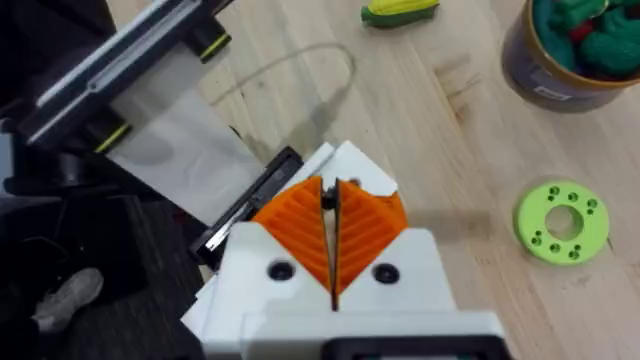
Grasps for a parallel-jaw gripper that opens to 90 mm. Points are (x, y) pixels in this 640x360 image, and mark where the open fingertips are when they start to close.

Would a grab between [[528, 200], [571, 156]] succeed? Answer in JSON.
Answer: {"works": false, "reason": "finger_hits_object"}

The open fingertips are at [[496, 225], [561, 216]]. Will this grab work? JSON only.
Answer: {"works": true}

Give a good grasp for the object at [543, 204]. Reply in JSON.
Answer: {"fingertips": [[556, 218], [559, 172]]}

